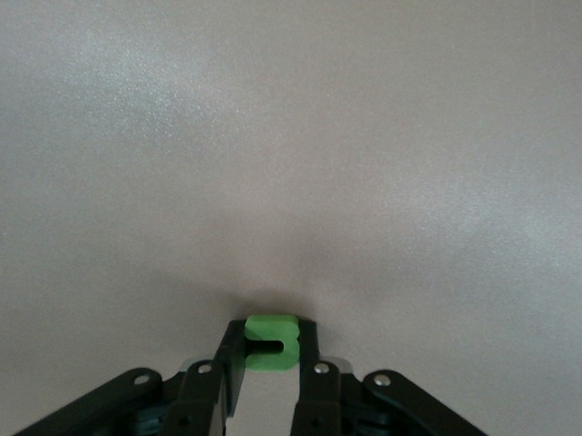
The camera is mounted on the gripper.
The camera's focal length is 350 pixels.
Query: How much distance separates the camera from pixel column 115, row 177? Use centimeters. Tell me briefly.
Result: Close to 14.9 centimetres.
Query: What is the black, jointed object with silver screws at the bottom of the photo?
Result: It is a two-fingered gripper.
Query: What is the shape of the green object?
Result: It is a compact, blocky form with rounded corners, a horizontal slot and a small notch in its right side.
Query: How far do you reckon pixel column 251, row 220 is from the small green letter @ column 270, row 343? Use centimeters. Tell me briefly.
Result: approx 5.6 centimetres
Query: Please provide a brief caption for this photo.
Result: Gripper holding a small green piece above a plain grey surface
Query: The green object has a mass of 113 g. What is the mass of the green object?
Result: 113 g
Query: Along the viewing direction, how far away is pixel column 196, row 157? Use centimeters. Tell me briefly.
Result: That's 14.8 centimetres.
Query: Give me the range from the camera to the small green letter @ column 270, row 343. Use centimeters. Tell me briefly.
Result: It's roughly 15.6 centimetres from the lens.
